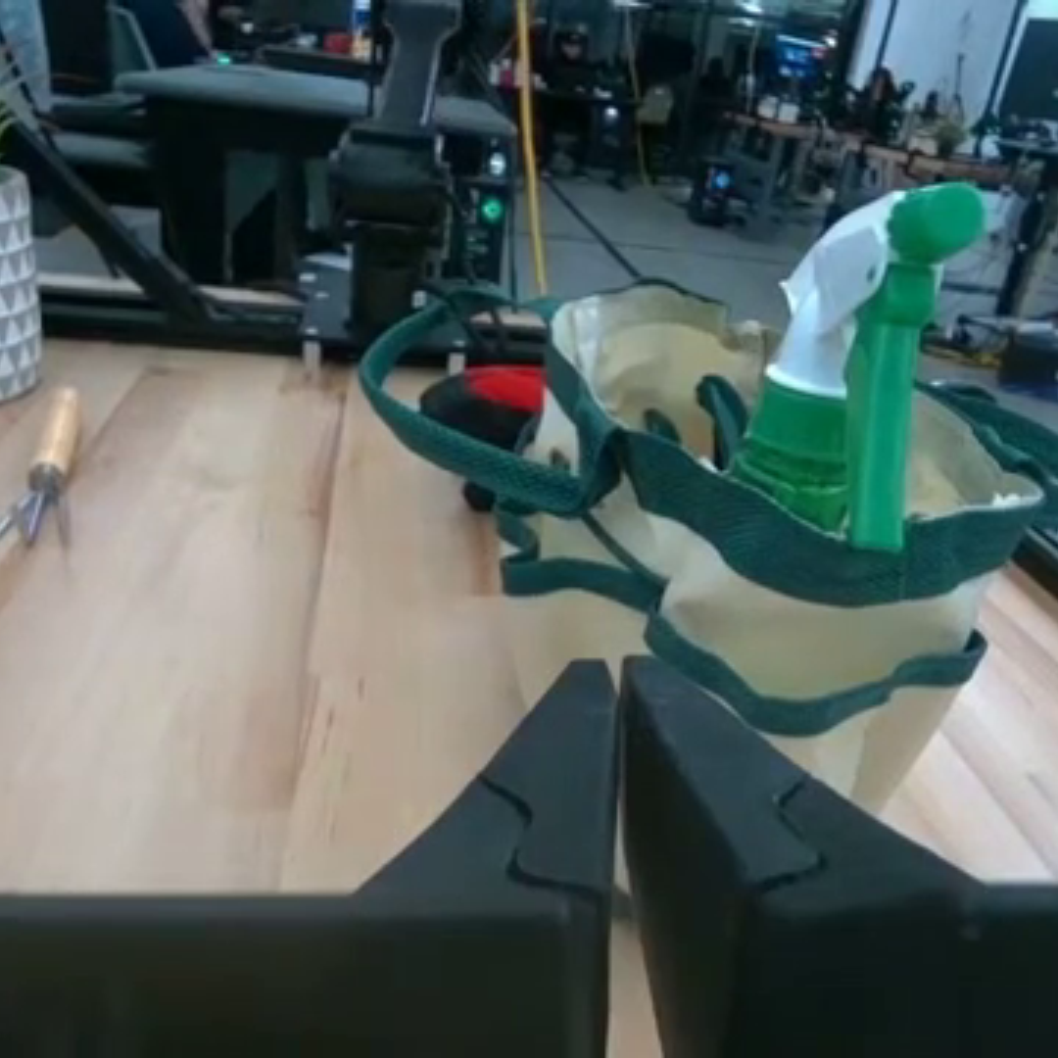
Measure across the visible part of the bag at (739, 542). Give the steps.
Physical size: about 17.4 cm
Edges: (380, 415), (973, 626)
Apparent size = sqrt((973 - 380)^2 + (626 - 415)^2) = 629 px
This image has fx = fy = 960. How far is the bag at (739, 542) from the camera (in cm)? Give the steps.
Depth = focal length * physical size / apparent size = 960 * 17.4 / 629 = 26.6 cm
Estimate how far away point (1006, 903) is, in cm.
3.7
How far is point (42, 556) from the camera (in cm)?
42.6
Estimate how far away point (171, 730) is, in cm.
33.5
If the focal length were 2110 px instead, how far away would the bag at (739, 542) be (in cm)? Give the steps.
Depth = focal length * physical size / apparent size = 2110 * 17.4 / 629 = 58.4 cm
